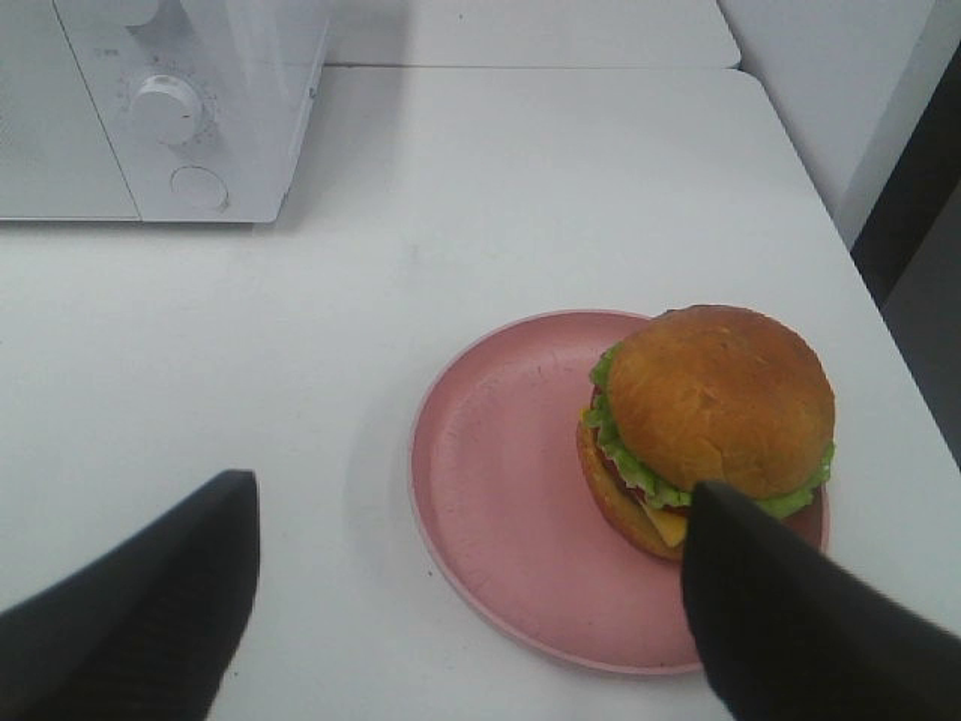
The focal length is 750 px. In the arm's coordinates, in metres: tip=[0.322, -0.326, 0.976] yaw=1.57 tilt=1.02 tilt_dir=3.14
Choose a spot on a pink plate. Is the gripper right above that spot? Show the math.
Pink plate: pixel (496, 511)
Spot straight below the gripper: below the picture
Gap right in the picture ≈ 0.011 m
Gap up in the picture ≈ 0.117 m
Picture right, in the arm's axes = (cos(yaw), sin(yaw)) = (cos(1.57), sin(1.57)) = (0.001, 1.000)
Picture up, in the arm's axes = (-sin(yaw), cos(yaw)) = (-1.000, 0.001)
Move = gap right × picture right + gap up × picture up = 0.011 × (0.001, 1.000) + 0.117 × (-1.000, 0.001) = (-0.117, 0.011) m
Goal = tip + move = (0.322, -0.326) + (-0.117, 0.011) = (0.205, -0.315) m
Distance to move = √((-0.117)² + 0.011²) = 0.118 m
Lined up (within 0.02 m)? 0.118 ≥ 0.02, so no
